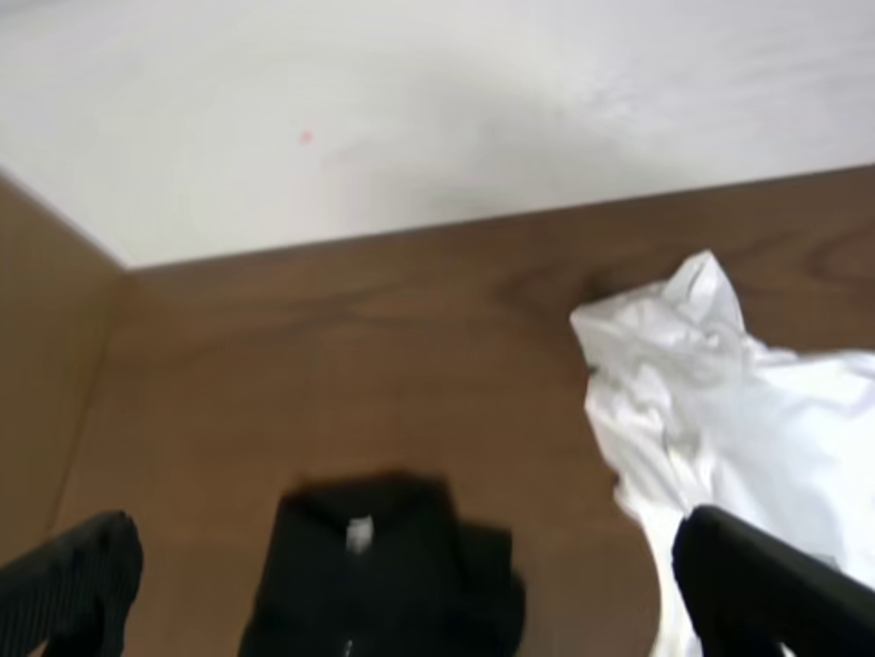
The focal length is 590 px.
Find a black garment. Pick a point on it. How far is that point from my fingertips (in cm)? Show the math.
Where the fingertips would meet: pixel (402, 538), depth ≈ 9.5 cm
Black garment: pixel (391, 583), depth ≈ 48.9 cm
Forward = object depth - fingertip depth = 48.9 - 9.5 = 39.4 cm
Right of the fingertips ≈ -1.4 cm
Down from the fingertips ≈ 17.7 cm
Distance = √(forward² + right² + down²) = √(39.4² + (-1.4)² + 17.7²) = 43.2 cm
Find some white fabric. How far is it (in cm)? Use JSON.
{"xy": [828, 444], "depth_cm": 48.0}
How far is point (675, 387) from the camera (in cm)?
53.5
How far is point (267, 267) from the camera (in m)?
0.752
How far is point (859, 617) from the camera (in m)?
0.060
